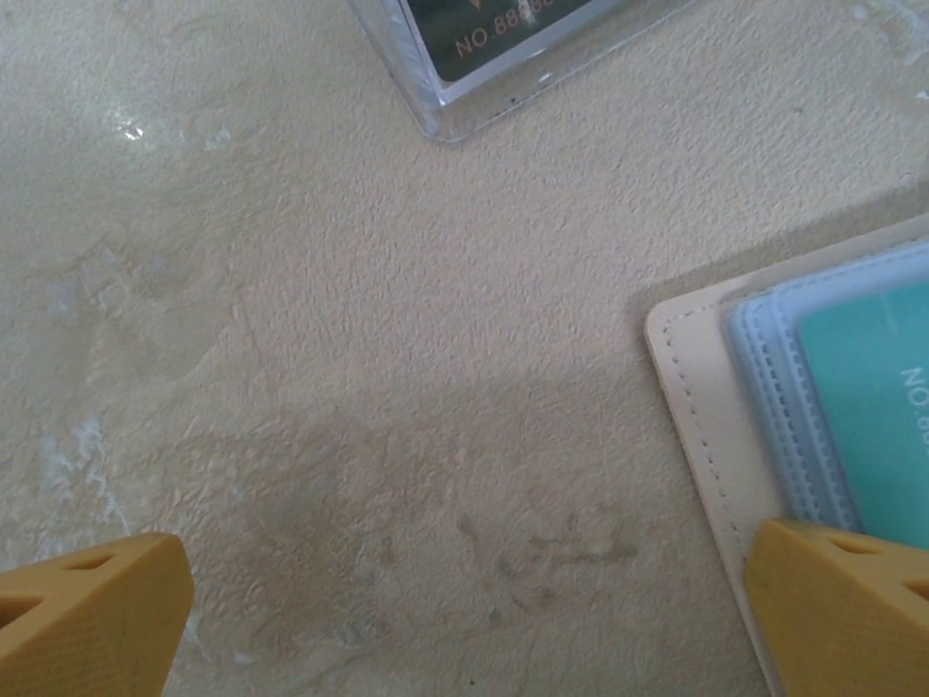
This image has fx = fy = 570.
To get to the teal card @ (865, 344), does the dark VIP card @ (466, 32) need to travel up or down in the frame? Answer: down
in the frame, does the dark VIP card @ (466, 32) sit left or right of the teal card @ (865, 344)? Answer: left
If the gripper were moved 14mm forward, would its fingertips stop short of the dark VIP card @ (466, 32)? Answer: yes
